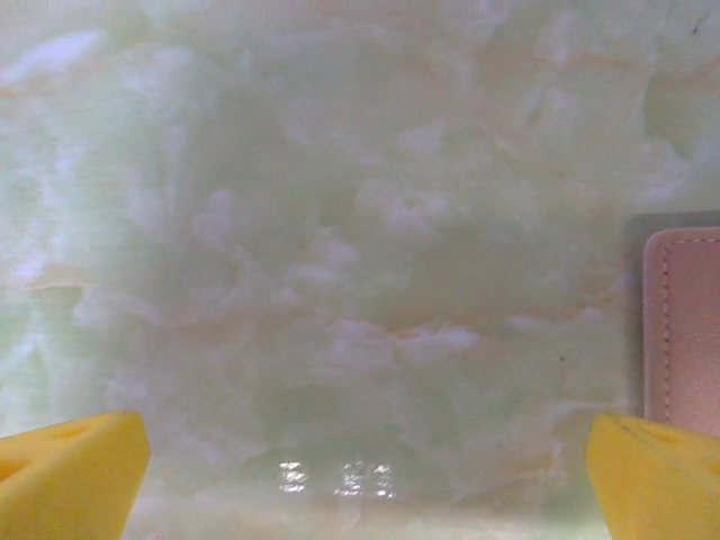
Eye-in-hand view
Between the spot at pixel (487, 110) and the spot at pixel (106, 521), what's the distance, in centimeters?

11.7 cm

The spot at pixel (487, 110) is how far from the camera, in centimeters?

10.4 cm

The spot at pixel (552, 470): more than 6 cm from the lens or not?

Yes

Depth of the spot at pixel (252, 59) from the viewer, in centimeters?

11.0 cm

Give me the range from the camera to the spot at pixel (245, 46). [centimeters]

11.0 cm

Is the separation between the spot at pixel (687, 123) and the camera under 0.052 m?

No

